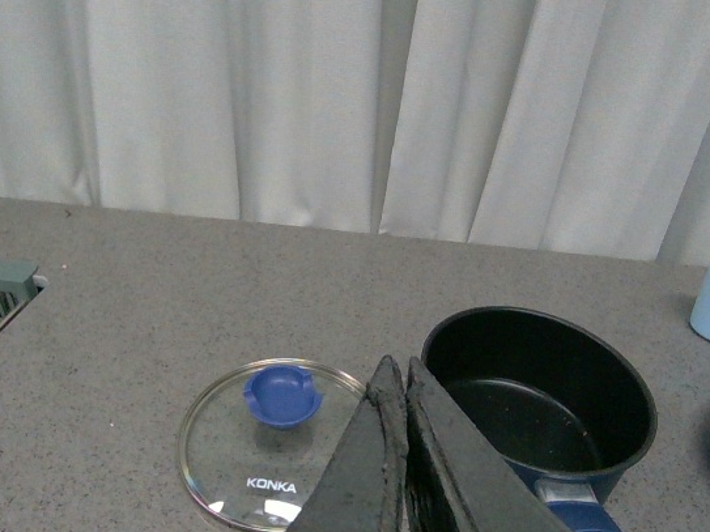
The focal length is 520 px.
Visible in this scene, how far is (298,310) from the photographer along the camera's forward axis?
0.575 meters

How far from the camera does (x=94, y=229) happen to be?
691mm

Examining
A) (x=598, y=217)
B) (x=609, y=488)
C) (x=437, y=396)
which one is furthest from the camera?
(x=598, y=217)

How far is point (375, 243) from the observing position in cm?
71.4

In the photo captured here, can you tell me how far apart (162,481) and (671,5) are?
0.682m

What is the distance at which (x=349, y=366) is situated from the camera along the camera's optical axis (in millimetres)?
506

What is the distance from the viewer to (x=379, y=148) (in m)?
0.682

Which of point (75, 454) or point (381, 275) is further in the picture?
point (381, 275)

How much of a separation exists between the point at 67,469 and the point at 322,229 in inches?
17.52

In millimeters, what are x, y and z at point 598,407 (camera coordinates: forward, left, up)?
(433, -202, -118)

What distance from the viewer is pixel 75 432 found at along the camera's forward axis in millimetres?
414

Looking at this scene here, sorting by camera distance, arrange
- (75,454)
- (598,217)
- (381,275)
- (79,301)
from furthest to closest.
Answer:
(598,217) > (381,275) > (79,301) > (75,454)

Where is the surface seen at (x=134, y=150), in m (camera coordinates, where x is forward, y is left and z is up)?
(0.694, 0.296, 0.154)

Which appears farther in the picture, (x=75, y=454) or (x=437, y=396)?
(x=75, y=454)

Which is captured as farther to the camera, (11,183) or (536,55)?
(11,183)

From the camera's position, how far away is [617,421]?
40.9 centimetres

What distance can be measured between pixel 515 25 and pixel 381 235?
0.304 m

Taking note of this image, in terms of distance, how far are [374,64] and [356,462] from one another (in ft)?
1.987

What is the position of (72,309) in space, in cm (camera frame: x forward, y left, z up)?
(54.8, 30.2, -4.6)

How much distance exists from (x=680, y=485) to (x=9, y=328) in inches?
24.80

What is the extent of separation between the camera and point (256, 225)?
0.732m

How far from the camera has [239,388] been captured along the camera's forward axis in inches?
18.16

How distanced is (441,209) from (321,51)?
25.8 centimetres
